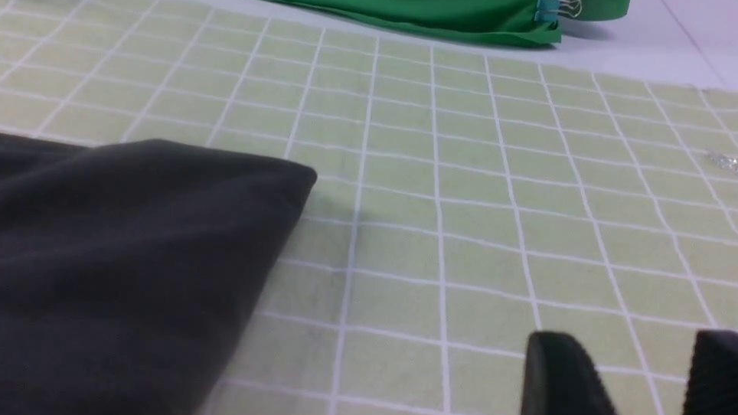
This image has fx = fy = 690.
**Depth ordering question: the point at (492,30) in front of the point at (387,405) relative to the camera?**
no

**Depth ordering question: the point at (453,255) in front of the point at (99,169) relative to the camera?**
no

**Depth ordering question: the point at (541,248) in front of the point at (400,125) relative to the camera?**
yes

